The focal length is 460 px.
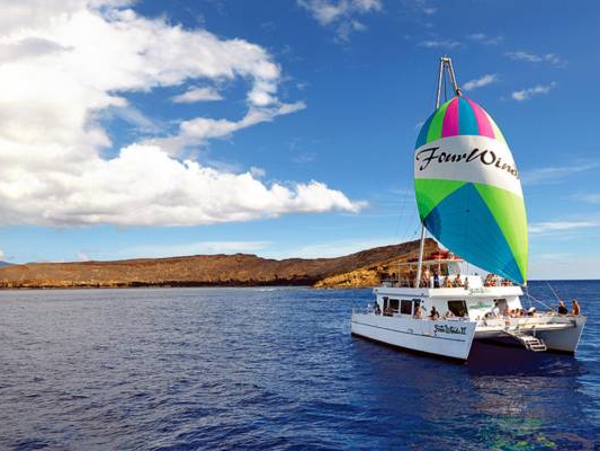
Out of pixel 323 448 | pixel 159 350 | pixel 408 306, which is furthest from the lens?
pixel 159 350

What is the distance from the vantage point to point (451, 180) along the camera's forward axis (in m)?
24.5

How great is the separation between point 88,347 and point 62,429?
19499mm

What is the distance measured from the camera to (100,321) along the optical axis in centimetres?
5301

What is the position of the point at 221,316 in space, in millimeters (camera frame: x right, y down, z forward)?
(-9432, 10968, 56989)

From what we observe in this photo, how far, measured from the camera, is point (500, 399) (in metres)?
16.8

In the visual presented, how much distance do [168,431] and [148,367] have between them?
11596 millimetres

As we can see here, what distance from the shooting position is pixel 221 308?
70745 millimetres

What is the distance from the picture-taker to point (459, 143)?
959 inches

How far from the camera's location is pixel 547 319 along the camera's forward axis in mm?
21439

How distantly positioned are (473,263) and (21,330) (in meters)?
42.6

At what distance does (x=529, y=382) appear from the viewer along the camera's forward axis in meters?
19.0

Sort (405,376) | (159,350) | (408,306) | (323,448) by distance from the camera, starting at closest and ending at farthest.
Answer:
(323,448) < (405,376) < (408,306) < (159,350)

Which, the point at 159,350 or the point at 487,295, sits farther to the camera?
the point at 159,350

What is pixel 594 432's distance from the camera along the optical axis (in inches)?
521

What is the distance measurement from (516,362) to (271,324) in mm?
27579

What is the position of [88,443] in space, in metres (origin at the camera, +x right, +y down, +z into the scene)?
(-6.24, 6.46, 14.25)

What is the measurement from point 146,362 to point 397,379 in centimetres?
1476

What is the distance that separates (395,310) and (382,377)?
732cm

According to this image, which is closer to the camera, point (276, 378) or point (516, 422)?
point (516, 422)

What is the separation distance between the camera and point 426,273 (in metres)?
28.7

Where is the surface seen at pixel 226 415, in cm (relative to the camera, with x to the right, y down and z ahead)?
(-256, 671, 1664)

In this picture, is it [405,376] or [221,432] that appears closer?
[221,432]
